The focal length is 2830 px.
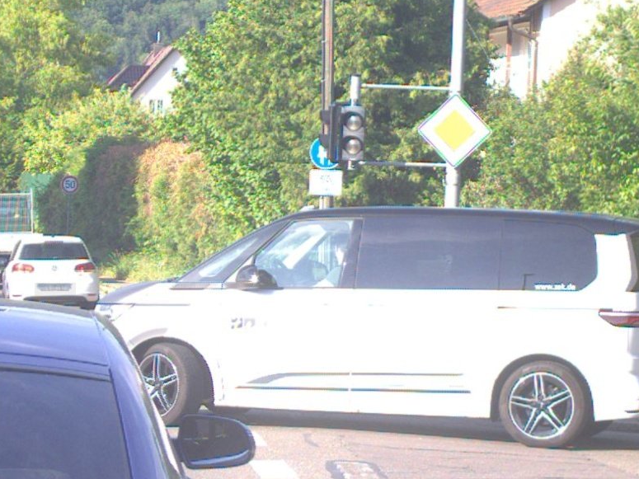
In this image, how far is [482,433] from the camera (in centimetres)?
2375

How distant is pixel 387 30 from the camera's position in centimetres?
5278

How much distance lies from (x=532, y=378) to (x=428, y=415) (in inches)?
35.2

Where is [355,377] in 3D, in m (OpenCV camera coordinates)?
(0.29, 1.10, 22.83)

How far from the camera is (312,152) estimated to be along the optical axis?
5292cm

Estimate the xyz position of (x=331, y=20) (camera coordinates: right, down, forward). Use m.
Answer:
(0.23, -4.12, 53.50)

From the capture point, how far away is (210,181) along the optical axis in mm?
69883

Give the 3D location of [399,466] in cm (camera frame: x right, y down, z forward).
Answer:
(55, 153, 1929)

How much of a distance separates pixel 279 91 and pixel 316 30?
1.39m

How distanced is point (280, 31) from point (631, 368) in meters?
32.3

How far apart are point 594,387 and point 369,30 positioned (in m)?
30.8

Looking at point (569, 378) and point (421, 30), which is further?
point (421, 30)

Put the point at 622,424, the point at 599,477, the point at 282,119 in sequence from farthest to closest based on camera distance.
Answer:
the point at 282,119, the point at 622,424, the point at 599,477

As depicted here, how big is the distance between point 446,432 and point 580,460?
226 cm

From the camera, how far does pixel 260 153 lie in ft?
187

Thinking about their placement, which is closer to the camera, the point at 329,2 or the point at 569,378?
the point at 569,378

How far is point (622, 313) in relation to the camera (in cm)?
2235

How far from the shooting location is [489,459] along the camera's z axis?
2069 cm

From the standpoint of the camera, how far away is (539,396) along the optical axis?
2260 cm

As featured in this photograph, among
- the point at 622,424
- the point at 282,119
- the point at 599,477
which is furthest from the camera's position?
the point at 282,119

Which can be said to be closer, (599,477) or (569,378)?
(599,477)

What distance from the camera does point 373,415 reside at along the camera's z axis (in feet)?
74.7

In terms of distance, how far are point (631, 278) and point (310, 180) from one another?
99.9 feet
